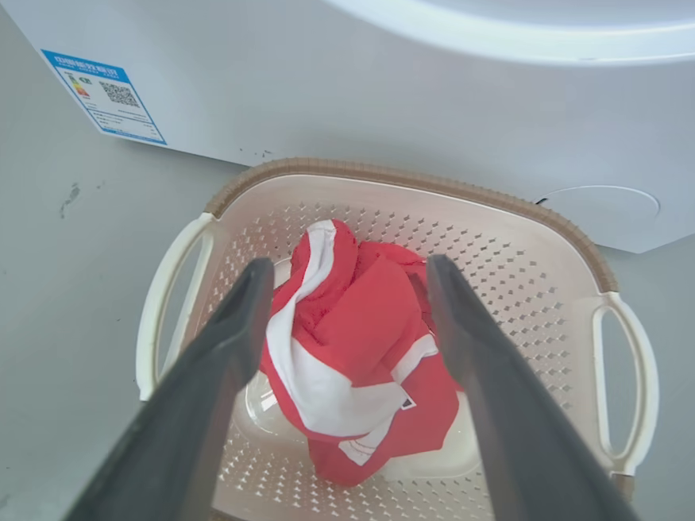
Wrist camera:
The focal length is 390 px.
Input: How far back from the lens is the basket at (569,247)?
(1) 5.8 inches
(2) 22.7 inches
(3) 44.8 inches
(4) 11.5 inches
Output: (4)
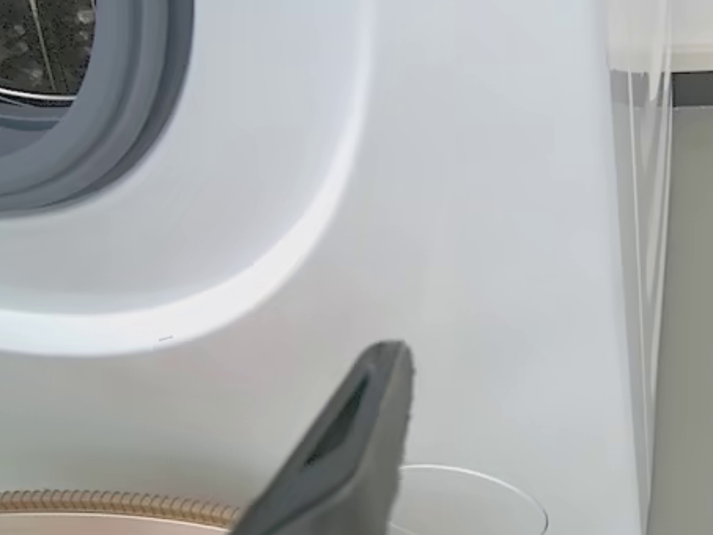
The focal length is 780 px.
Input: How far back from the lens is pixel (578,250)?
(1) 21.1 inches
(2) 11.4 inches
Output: (2)
